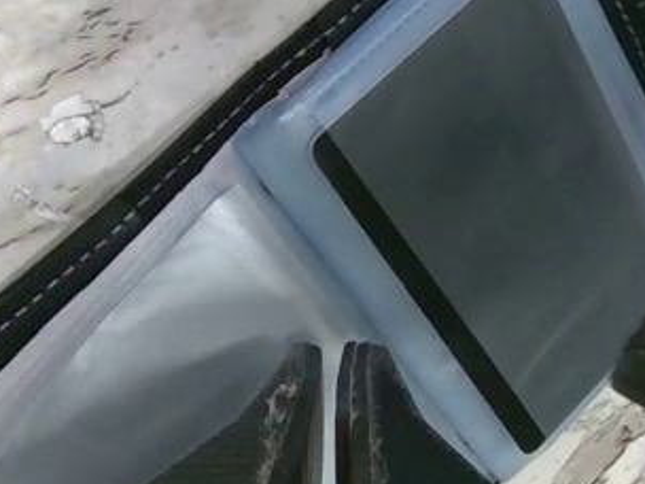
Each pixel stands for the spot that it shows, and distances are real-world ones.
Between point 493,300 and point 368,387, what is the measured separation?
5.9 centimetres

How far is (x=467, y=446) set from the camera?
178 millimetres

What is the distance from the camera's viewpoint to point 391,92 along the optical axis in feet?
0.497

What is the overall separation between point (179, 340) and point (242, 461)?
0.058m

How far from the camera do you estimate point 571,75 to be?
0.168 metres

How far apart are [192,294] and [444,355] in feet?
0.162

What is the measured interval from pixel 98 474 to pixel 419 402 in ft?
0.190

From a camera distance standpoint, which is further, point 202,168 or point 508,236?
point 508,236

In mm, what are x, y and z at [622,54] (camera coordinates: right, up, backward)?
(58, 36, -175)

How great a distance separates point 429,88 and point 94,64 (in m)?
0.054

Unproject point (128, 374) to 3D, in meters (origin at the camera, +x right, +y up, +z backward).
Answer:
(-0.030, -0.021, -0.147)

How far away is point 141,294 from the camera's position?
146 mm

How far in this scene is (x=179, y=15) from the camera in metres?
0.143

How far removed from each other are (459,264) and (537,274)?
1.9 cm

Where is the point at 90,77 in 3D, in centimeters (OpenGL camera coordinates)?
(-3.4, 2.4, -14.0)

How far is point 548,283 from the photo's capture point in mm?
177

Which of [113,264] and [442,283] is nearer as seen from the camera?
[113,264]

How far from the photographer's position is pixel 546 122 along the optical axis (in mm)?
168

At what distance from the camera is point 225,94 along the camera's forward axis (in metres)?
0.149

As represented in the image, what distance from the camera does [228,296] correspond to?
0.497 ft

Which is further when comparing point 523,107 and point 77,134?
point 523,107
